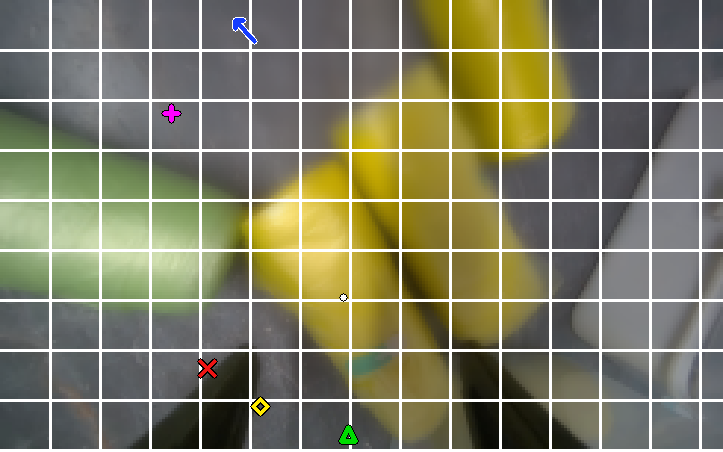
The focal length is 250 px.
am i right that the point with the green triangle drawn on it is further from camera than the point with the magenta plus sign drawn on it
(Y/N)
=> Y
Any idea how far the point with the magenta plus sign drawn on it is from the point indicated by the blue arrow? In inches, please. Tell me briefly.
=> ~2.1 inches
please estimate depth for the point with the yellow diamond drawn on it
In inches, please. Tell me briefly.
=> Looks like 6.1 inches.
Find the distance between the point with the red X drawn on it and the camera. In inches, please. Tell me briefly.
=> Its depth is about 5.6 inches.
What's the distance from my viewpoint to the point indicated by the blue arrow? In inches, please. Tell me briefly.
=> 4.9 inches or so.
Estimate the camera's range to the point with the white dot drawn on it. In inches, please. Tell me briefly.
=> The camera is 4.5 inches from the point with the white dot drawn on it.
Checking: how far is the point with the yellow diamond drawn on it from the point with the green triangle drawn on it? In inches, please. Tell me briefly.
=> The distance is about 2.6 inches.
